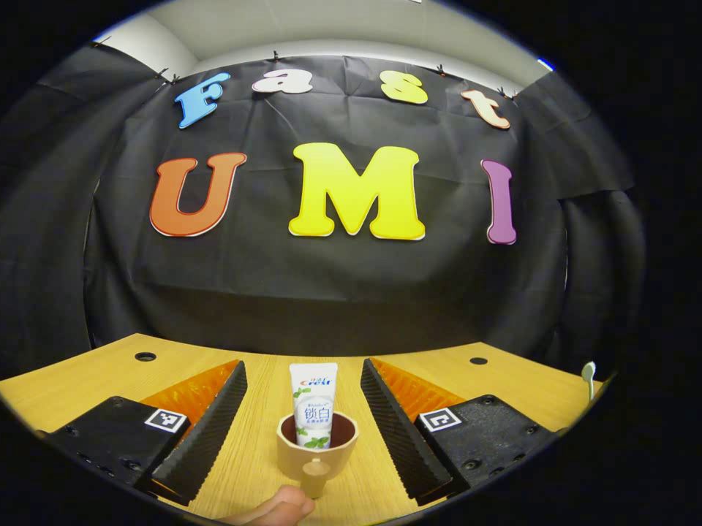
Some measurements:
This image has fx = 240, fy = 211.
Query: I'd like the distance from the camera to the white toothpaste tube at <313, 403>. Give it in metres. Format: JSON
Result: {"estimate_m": 0.17}
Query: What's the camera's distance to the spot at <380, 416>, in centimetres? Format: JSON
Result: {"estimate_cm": 10}
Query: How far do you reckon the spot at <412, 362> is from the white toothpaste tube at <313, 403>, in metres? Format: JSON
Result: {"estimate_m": 0.40}
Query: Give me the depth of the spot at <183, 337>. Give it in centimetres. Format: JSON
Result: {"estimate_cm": 47}
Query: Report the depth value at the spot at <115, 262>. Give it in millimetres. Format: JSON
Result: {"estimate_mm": 420}
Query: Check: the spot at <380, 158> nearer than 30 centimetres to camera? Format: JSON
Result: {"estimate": false}
